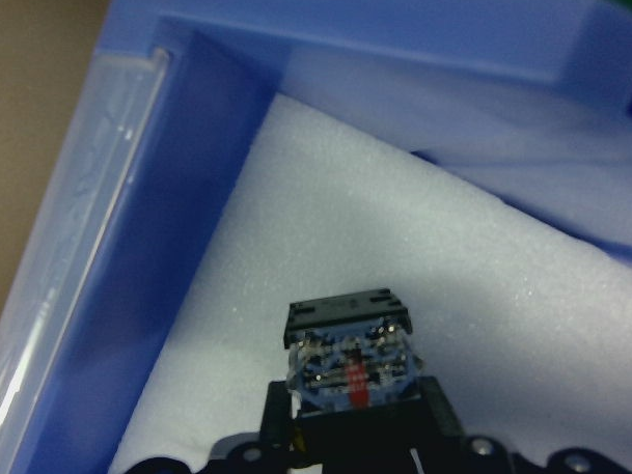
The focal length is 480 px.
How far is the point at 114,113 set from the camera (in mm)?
194

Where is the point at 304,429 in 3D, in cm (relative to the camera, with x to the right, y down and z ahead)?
(-0.3, 5.4, 13.5)

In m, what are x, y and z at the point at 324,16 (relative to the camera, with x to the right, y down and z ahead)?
(0.002, -0.060, 0.131)

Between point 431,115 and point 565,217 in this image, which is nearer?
point 431,115

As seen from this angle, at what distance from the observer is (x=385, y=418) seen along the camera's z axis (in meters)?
0.14

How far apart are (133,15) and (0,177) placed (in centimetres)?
13.8

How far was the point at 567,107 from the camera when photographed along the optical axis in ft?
0.33

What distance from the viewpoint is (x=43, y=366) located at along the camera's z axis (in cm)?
20.2

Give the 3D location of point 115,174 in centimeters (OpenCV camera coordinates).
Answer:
(-7.9, -2.5, 19.0)

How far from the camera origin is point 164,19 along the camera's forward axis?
0.584 feet

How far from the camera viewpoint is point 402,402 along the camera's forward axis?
13.8 cm

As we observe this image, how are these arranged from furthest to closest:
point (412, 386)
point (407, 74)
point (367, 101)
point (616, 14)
point (367, 101) → point (412, 386) → point (407, 74) → point (616, 14)

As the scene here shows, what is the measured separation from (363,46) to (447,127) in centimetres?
4.5

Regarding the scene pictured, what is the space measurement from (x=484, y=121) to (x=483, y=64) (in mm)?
33

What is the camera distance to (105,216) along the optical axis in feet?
0.63

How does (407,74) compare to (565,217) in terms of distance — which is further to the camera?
(565,217)

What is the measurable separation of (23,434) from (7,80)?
180 mm

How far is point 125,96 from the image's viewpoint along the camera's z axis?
0.622 ft

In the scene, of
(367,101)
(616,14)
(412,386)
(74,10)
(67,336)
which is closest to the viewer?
(616,14)

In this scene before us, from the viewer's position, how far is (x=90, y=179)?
200 mm

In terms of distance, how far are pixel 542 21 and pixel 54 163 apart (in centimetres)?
24.9

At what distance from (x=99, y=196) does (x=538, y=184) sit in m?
0.17

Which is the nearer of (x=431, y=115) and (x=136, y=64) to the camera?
(x=431, y=115)
